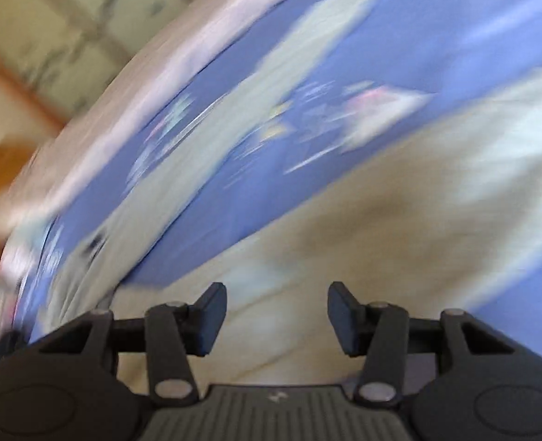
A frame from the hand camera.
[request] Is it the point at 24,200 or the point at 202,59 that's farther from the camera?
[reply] point at 24,200
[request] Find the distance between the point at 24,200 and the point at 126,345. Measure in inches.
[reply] 59.2
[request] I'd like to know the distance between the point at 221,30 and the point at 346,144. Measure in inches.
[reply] 27.2
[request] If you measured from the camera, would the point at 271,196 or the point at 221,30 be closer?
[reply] point at 271,196
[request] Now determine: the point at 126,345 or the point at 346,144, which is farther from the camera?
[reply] point at 346,144
